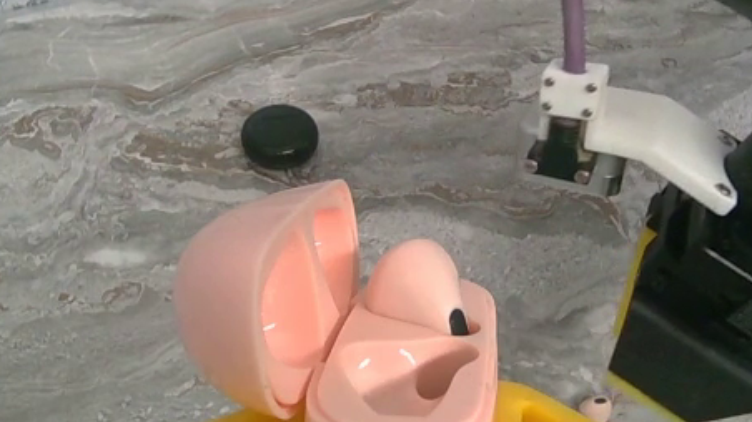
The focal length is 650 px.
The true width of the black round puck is 2 inches.
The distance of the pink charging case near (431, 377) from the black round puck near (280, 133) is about 14 inches.
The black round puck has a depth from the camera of 16 inches.
